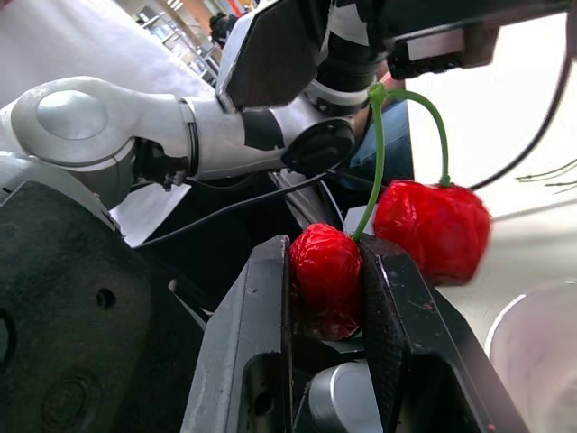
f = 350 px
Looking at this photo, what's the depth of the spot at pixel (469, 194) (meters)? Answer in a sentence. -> The spot at pixel (469, 194) appears at a camera distance of 0.096 meters.
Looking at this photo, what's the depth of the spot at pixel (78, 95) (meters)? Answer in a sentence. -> The spot at pixel (78, 95) appears at a camera distance of 0.224 meters.
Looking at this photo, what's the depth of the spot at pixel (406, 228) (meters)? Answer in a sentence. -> The spot at pixel (406, 228) appears at a camera distance of 0.096 meters.
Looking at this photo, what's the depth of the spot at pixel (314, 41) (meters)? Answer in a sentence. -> The spot at pixel (314, 41) appears at a camera distance of 0.107 meters.
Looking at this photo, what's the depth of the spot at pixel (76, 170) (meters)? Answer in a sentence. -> The spot at pixel (76, 170) appears at a camera distance of 0.220 meters.
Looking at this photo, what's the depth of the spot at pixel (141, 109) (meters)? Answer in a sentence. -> The spot at pixel (141, 109) appears at a camera distance of 0.252 meters.
